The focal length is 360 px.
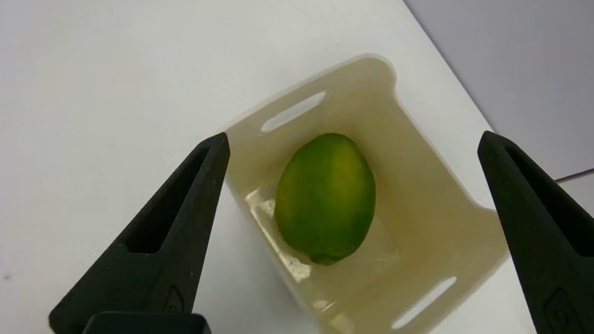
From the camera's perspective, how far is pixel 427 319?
0.909ft

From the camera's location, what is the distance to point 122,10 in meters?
0.32

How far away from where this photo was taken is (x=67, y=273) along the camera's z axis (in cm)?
25.7

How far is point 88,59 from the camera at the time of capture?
0.987ft

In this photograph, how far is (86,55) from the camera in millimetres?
301

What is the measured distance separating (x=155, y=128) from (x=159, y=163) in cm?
3.0

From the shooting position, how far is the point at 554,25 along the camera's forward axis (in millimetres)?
226

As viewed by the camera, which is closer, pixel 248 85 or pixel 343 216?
pixel 343 216

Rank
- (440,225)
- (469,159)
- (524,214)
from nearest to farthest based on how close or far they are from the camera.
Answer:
(524,214) → (440,225) → (469,159)

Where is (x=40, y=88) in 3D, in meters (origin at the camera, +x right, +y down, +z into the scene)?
(-0.199, -0.061, 0.290)

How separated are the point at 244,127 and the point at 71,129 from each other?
13.0 cm

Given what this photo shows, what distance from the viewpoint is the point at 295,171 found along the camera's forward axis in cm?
24.8

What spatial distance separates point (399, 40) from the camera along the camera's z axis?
343mm

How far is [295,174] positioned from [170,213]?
0.522ft

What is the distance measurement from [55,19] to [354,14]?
0.26m

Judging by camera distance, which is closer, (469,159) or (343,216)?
(343,216)

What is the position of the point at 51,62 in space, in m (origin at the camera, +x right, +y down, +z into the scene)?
(-0.196, -0.084, 0.296)
